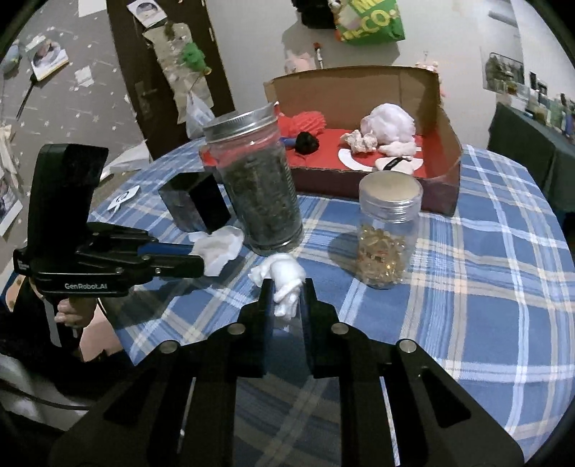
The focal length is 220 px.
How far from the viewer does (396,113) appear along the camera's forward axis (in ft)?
0.974

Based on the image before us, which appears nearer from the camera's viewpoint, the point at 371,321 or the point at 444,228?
the point at 371,321

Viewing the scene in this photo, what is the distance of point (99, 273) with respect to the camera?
0.102 meters

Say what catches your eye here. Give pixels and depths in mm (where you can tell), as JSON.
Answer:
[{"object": "white cotton wad", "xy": [284, 280], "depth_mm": 121}, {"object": "red-lined cardboard box", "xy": [446, 119], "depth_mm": 210}, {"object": "blue plaid tablecloth", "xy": [485, 252]}]

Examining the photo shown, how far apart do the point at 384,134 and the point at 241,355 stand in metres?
0.361

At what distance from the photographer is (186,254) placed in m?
0.162

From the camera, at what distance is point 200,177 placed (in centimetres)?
22.7

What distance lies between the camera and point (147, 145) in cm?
108.2

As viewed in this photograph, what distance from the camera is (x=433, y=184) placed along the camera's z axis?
0.170 m

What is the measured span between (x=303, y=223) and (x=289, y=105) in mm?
361

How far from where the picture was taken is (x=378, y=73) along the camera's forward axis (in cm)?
31.7

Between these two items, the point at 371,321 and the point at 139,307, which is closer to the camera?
the point at 371,321

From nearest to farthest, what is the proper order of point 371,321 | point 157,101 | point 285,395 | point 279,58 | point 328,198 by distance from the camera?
1. point 285,395
2. point 371,321
3. point 328,198
4. point 157,101
5. point 279,58

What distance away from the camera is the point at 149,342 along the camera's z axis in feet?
0.497

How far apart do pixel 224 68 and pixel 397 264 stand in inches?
73.65

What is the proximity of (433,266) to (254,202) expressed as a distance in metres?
0.156

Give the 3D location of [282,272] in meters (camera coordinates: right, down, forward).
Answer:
(-0.002, 0.025, 0.125)

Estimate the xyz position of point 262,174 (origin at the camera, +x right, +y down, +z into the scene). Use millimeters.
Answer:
(-17, -39, 158)
